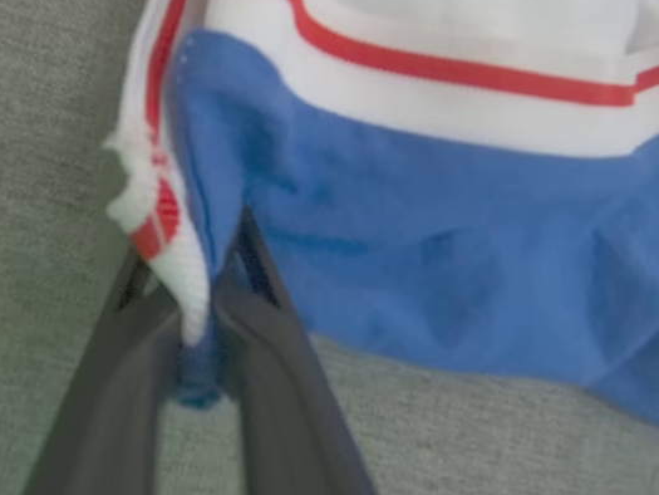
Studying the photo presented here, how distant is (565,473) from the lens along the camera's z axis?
16.5 centimetres

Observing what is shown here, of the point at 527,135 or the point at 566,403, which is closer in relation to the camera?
the point at 527,135

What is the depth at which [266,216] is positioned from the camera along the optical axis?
10.9 cm

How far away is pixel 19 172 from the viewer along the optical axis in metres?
0.102

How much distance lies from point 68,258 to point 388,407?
75 mm

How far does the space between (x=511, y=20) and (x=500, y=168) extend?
0.028m

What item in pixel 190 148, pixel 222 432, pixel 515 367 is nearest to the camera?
pixel 190 148

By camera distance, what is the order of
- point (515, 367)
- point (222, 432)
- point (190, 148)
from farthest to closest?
point (515, 367) → point (222, 432) → point (190, 148)

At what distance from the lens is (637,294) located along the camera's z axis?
0.158 m

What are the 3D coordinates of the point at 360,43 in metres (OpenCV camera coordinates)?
(0.006, -0.037, 0.111)

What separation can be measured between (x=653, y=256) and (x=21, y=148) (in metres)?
0.143

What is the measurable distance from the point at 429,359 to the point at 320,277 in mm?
32

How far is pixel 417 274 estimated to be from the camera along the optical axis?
0.432 feet

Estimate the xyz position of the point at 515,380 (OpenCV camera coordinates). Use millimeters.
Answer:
(40, 29, 157)

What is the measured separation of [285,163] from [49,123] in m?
0.045

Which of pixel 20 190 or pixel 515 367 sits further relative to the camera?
pixel 515 367

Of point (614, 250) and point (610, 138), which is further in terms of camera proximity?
point (614, 250)

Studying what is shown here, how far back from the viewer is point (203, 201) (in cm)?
9.2

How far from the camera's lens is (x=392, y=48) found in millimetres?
113

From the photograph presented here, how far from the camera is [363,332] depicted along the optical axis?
0.129 meters

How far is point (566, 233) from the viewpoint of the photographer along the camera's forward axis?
0.148 metres

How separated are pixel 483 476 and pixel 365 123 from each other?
0.088 metres

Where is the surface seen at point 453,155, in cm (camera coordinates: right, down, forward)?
(2.2, -1.7, 12.0)
